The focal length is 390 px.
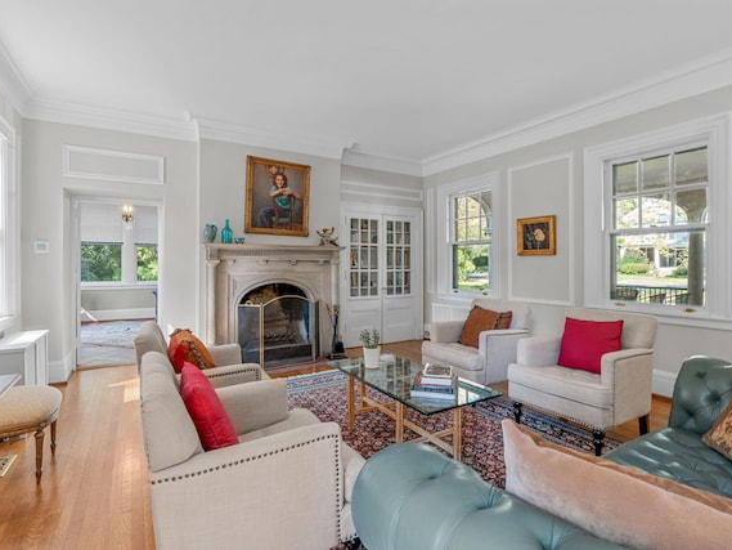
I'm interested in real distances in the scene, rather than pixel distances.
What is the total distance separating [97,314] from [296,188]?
20.2 feet

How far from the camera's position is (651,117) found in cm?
363

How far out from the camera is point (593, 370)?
287 centimetres

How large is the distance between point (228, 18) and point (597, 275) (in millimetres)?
4001

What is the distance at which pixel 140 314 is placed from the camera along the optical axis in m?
8.63

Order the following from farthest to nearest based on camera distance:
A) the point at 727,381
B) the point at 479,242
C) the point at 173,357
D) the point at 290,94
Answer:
the point at 479,242, the point at 290,94, the point at 173,357, the point at 727,381

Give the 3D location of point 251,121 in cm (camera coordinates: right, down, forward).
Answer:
(-132, -176, 442)

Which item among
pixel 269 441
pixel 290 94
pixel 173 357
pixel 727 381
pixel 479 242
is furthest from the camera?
pixel 479 242

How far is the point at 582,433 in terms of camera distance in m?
2.79

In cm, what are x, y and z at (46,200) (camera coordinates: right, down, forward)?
(-323, -76, 386)

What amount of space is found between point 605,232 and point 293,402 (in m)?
3.52

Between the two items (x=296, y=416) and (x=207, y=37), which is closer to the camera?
(x=296, y=416)

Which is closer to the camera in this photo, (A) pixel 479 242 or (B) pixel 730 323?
(B) pixel 730 323

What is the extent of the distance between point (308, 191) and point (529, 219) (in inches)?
108

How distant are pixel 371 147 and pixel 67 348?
4.35 metres

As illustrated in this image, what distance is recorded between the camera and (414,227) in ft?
20.4

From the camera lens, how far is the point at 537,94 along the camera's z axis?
12.4 ft

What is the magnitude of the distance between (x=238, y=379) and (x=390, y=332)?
3.69 metres

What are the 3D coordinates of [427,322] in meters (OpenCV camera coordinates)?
(0.98, 0.76, 6.20)

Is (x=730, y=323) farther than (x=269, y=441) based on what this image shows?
Yes

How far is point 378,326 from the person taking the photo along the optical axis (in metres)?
5.86

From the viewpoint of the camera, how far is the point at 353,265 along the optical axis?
18.5 feet

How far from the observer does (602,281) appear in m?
4.02
